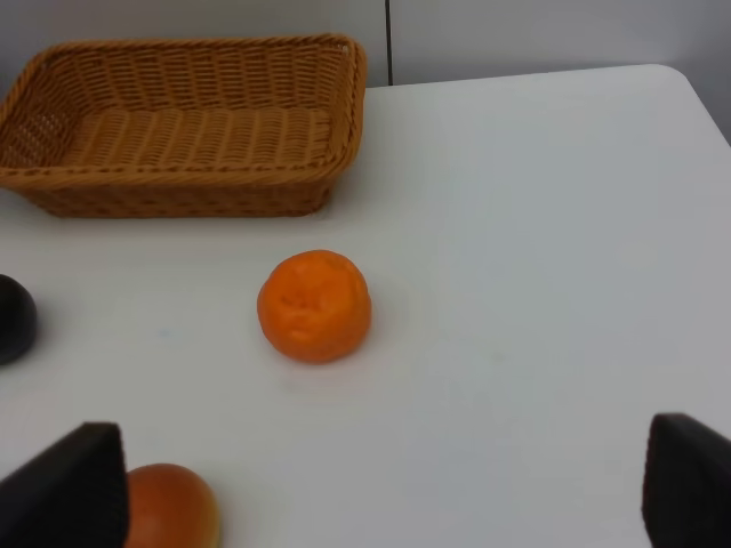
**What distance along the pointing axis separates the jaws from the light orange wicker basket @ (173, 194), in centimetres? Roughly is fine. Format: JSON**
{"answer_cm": 41}

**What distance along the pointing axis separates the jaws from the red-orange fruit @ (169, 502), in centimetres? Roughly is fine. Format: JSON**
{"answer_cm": 17}

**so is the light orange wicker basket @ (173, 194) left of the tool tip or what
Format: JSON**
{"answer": true}

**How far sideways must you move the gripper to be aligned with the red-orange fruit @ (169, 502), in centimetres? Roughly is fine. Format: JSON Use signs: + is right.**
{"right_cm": -10}

